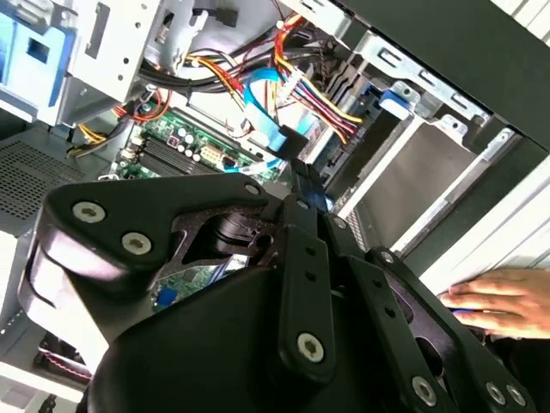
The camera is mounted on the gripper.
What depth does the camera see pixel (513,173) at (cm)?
The distance from the camera to pixel (513,173) is 18.9cm.
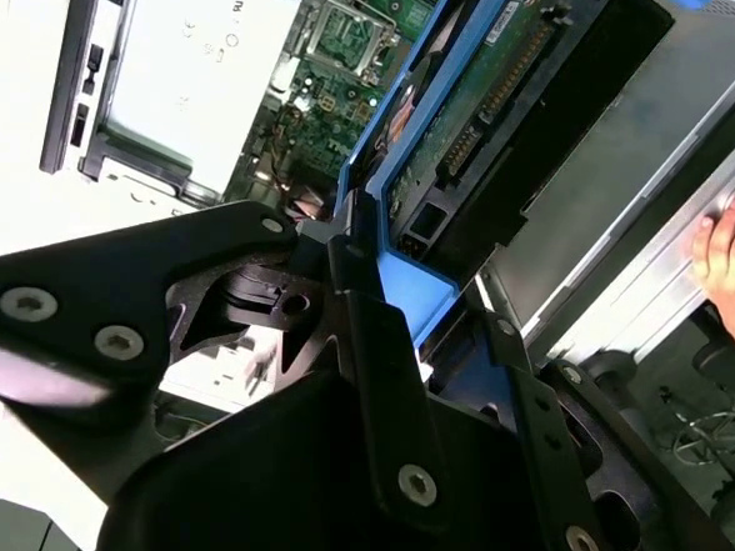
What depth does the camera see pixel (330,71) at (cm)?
The distance from the camera to pixel (330,71) is 40.3cm.
